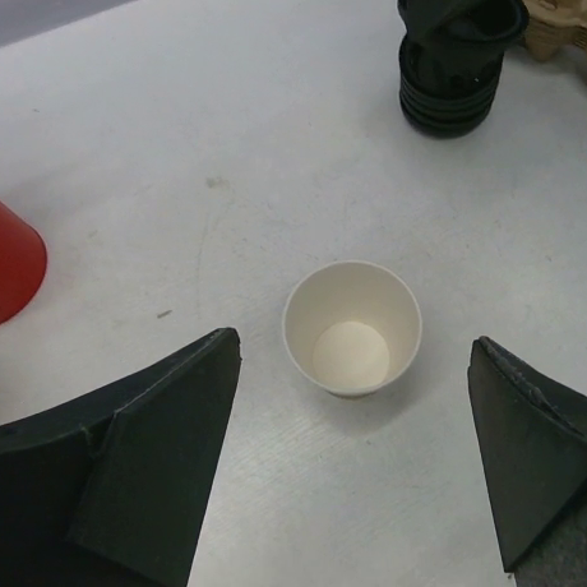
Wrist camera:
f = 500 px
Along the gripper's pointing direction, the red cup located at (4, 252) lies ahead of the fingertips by 16.6 cm.
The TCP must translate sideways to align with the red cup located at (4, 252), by 26.7 cm to the left.
